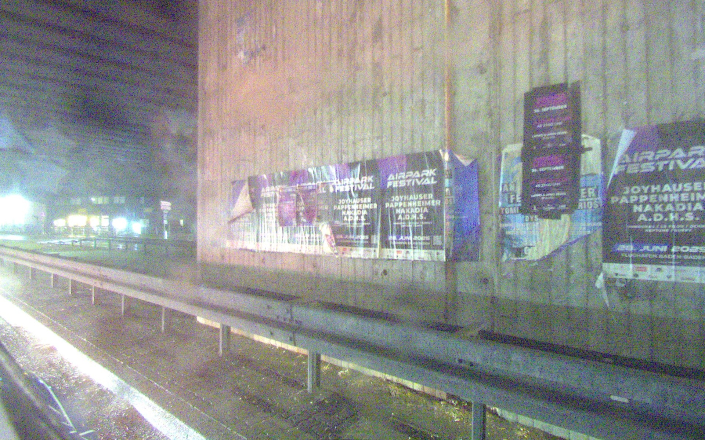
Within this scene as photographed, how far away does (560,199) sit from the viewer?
2264 mm

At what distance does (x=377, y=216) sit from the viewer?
3141 mm

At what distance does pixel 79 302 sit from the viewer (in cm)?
651

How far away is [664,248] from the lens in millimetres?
1980

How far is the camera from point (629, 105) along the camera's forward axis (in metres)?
2.06

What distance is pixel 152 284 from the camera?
8458mm

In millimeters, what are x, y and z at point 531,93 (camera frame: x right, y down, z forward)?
(1203, -798, 2395)

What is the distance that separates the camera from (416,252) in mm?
2891

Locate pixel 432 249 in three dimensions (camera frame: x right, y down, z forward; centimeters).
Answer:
(65, 23, 280)

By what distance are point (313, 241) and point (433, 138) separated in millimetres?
1510

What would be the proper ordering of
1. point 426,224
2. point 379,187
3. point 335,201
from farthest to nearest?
point 335,201, point 379,187, point 426,224

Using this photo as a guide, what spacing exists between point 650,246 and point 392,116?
6.34ft

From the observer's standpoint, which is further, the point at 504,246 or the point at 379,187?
the point at 379,187

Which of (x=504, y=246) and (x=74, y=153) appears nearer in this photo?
(x=504, y=246)

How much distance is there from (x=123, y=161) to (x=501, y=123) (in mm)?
22164

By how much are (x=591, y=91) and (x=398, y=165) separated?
4.48 ft

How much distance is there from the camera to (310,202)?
12.0 feet

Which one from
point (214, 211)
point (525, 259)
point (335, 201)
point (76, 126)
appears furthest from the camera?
point (76, 126)

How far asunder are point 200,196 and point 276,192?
62.7 inches

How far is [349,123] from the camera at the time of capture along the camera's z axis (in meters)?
3.36

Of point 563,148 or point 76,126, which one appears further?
point 76,126

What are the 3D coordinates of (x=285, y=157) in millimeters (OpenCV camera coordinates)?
(-653, -634, 3894)

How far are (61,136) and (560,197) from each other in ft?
59.1
